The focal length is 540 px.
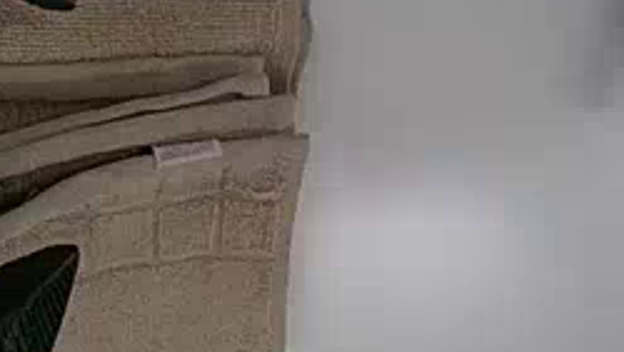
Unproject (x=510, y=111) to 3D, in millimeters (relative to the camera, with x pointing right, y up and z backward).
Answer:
(116, 39, -322)

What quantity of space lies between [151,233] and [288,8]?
120mm

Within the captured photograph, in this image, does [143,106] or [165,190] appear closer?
[143,106]

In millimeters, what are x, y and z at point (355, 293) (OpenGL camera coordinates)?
(26, -73, -349)

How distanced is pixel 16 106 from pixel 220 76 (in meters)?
0.083

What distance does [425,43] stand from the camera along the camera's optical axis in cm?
28.3

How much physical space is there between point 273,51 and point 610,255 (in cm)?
31.8

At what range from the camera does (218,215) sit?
261mm

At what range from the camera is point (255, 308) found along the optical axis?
29.5 cm

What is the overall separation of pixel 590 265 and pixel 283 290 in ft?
0.810

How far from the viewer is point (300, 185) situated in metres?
0.272

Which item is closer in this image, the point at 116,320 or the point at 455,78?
the point at 116,320

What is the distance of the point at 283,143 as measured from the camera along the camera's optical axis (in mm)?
251

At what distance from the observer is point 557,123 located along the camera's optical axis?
0.340m

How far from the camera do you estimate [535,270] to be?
0.396m

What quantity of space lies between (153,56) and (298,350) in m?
0.218

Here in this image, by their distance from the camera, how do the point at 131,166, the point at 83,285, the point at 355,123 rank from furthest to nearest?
the point at 355,123 > the point at 83,285 > the point at 131,166

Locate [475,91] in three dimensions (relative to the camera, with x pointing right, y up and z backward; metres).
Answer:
(0.092, 0.048, -0.308)

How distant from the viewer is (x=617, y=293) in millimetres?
442

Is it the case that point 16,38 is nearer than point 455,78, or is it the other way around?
point 16,38

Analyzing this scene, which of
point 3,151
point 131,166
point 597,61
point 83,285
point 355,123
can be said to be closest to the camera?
point 3,151

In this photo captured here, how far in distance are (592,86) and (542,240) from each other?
0.365 ft

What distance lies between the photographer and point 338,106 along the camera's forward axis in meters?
0.283
